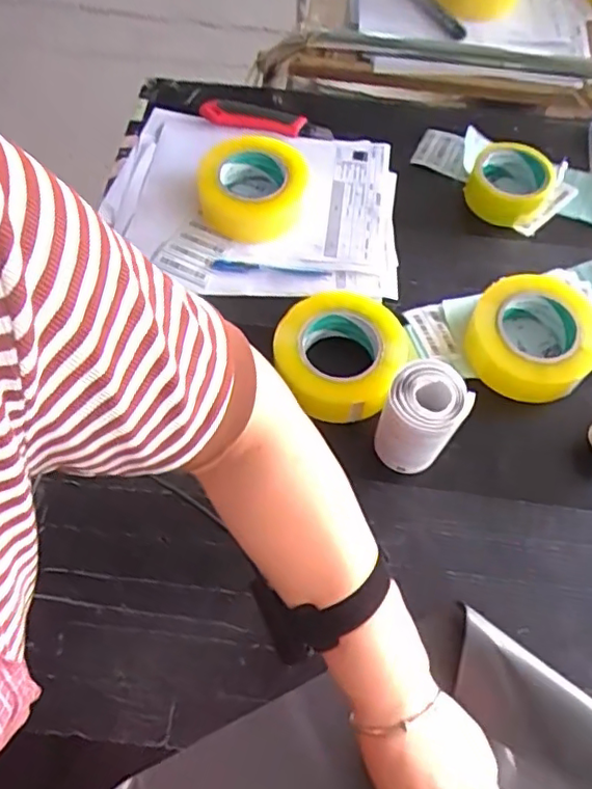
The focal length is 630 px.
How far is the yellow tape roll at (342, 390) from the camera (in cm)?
63.6
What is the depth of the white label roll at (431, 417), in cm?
57.3
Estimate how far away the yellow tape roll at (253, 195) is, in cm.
75.3
